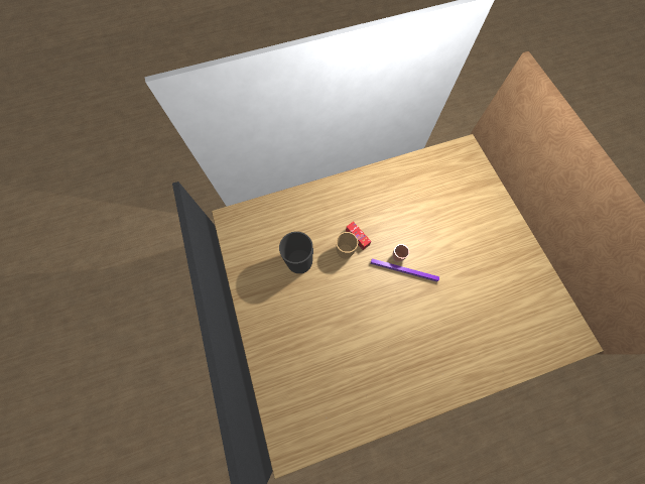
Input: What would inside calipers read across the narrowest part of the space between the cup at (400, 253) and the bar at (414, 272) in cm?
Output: About 1.4 cm.
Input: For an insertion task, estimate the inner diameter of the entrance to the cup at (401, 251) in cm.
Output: About 4.5 cm.
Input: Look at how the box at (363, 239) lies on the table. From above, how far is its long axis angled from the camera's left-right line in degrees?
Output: About 52 degrees.
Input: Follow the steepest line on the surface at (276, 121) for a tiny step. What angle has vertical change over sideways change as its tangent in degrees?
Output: About 90 degrees.
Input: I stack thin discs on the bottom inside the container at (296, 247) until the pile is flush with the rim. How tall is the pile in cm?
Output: About 14.9 cm.
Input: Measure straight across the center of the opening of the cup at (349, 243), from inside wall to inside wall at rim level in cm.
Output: About 6.6 cm.
